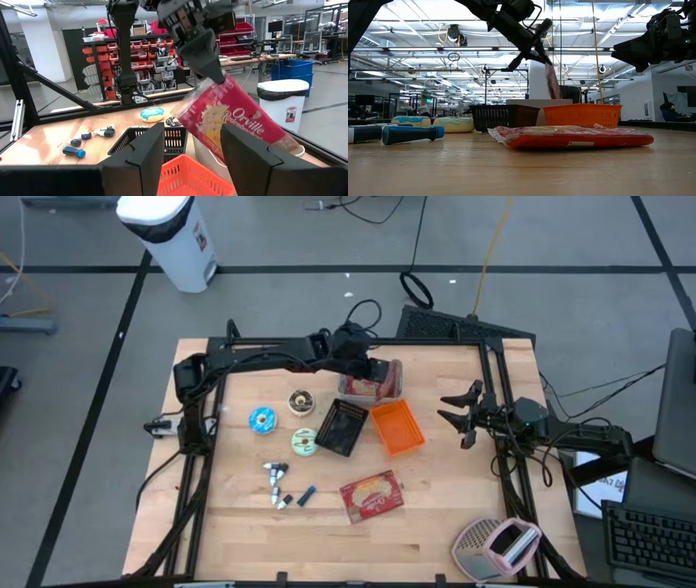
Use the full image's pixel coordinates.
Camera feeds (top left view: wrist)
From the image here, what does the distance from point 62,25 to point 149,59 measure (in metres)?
3.287

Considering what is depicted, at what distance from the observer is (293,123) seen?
1.695 m

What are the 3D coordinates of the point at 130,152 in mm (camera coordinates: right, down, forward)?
(-17, 20, 67)

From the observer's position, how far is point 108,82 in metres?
2.532

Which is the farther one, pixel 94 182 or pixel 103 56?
pixel 103 56

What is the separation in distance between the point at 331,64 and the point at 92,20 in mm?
6357

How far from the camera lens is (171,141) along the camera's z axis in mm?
417

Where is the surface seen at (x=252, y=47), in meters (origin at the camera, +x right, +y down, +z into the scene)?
(1.325, -0.898, 3.013)

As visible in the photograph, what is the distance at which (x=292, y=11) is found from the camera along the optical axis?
14.698ft

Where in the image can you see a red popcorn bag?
(233, 122)

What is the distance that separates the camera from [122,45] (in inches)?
24.40

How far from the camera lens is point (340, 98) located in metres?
2.605

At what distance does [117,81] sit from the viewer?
27.59 inches

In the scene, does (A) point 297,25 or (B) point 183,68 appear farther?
(A) point 297,25

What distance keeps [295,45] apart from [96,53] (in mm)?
4687

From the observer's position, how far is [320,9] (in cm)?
419.7

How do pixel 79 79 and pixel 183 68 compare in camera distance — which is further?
pixel 79 79

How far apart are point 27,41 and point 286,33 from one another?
21.170 feet
